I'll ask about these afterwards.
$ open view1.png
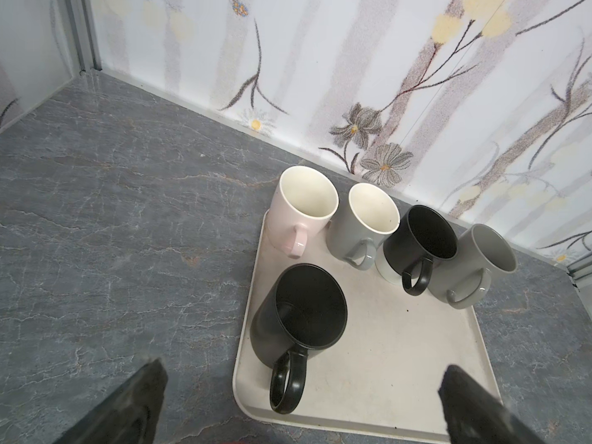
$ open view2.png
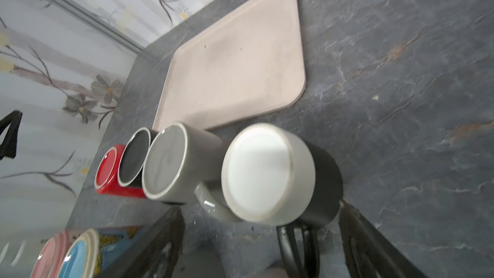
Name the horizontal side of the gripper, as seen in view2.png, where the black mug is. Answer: left
